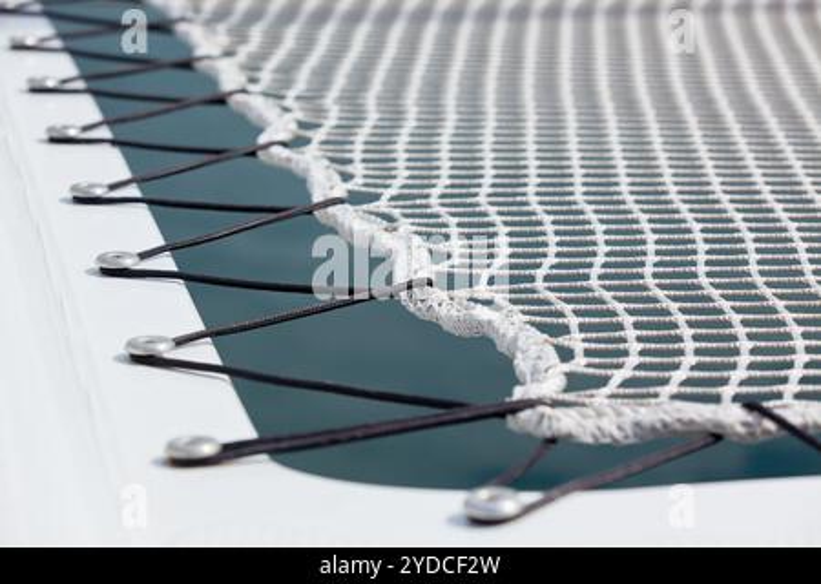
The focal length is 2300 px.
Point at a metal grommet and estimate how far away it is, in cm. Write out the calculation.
Position in the image: (192, 449)
Opposite edges: (166, 451), (221, 446)
Size in pixels = √((221 - 166)² + (451 - 446)²) = 55 px
True size ≈ 2.6 cm
Distance = focal length × true size / size in pixels = 2300 × 2.6 / 55 = 108.7 cm
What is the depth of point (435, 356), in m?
1.320
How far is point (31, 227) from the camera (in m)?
1.421
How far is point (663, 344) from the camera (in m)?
1.281
